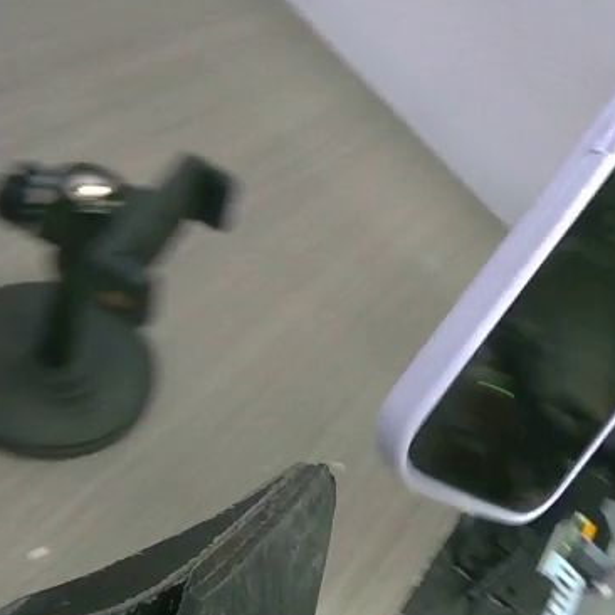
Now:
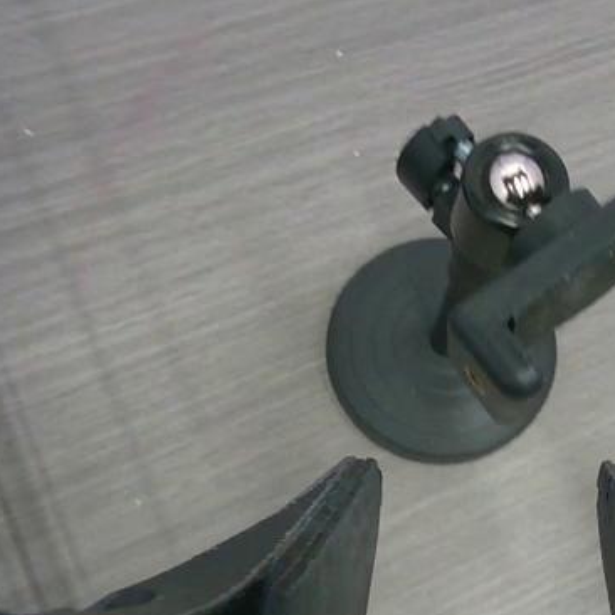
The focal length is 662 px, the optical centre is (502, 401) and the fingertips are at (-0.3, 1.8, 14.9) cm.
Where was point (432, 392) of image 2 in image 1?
[59, 396]
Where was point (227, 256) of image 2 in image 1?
out of view
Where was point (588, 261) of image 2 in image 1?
[156, 216]
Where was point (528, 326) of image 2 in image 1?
[134, 251]
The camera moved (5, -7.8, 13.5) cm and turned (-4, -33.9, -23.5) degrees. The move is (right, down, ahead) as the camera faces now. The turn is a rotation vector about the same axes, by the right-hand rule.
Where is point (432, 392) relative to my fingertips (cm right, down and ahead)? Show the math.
Same point in image 1: (59, 396)
Lens distortion: small
Without the rotation = (59, 396) rotated by (4, 33.9, 23.5) degrees = (533, 278)
Shift in y = 278 - 392 = -114 px
Pixels from centre = 278 - 401 = -123 px
Depth = (focal length · move down - pixels from centre · move ahead) / shift = (662 · (-7.8) - (-123) · 13.5) / (-114) = (-5163.6 - (-1660.5)) / (-114) = -3503.1 / (-114) = 30.7 cm
Right of the camera = (x - centre x) · depth / focal length = (432 - 502) · 30.7 / 662 = -3.2 cm
Down from the camera = (y - centre y) · depth / focal length = (392 - 401) · 30.7 / 662 = -0.4 cm
From the fingertips = (right, down, depth) - fingertips = (-3.2, -0.4, 30.7) - (-0.3, 1.8, 14.9) = (-2.9, -2.2, 15.8) cm
Between the fingers? no
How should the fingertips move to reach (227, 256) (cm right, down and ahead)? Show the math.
Same point in image 1: out of view, so can't triangulate
Estimated depth ≈ 31.8 cm
Right of the camera = (x - centre x) · depth / focal length = (227 - 502) · 31.8 / 662 = -13.2 cm
Down from the camera = (y - centre y) · depth / focal length = (256 - 401) · 31.8 / 662 = -7.0 cm
From the fingertips = (right, down, depth) - fingertips = (-13.2, -7.0, 31.8) - (-0.3, 1.8, 14.9) = (-12.9, -8.8, 16.9) cm
Between the fingers? no
